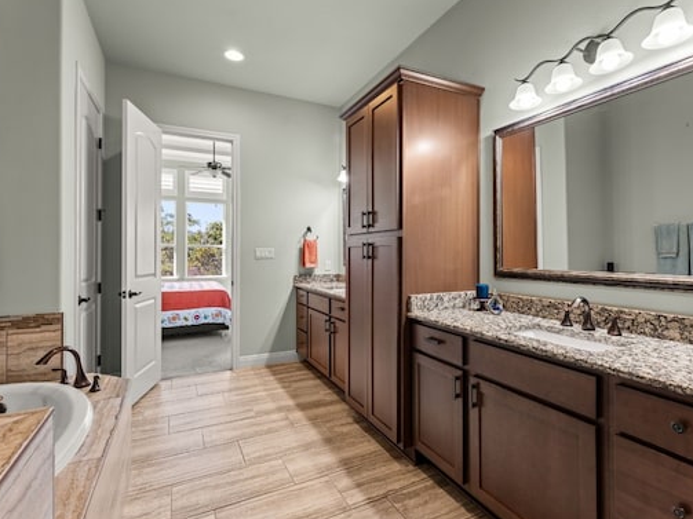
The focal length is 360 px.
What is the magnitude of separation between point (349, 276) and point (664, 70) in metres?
1.95

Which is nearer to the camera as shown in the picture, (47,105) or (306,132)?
(47,105)

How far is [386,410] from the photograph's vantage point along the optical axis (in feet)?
7.32

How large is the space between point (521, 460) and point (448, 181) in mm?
1497

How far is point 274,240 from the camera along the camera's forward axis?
3913 mm

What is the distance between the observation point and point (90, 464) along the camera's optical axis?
132cm

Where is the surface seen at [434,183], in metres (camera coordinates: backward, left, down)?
(-2.15, -0.53, -0.45)

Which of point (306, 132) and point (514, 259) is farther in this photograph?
point (306, 132)

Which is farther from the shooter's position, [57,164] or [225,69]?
[225,69]

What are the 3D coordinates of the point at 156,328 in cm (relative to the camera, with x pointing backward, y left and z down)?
(-328, 170, 62)

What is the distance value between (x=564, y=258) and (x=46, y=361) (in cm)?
261

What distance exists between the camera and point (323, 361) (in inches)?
131

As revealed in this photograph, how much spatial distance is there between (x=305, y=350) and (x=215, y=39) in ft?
9.61

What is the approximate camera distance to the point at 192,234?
696cm

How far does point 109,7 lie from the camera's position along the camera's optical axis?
2.58 meters

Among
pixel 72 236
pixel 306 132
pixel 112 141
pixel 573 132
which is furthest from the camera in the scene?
pixel 306 132

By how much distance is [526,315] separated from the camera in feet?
6.53

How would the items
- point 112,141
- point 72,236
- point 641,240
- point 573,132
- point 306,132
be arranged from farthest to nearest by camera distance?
point 306,132 > point 112,141 > point 72,236 > point 573,132 > point 641,240

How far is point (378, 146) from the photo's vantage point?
2.27 m

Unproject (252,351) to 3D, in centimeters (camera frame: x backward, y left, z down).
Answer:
(-380, 97, 96)

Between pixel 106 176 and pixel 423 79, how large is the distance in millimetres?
2781

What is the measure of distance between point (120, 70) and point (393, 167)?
286 cm

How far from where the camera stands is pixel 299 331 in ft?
12.9
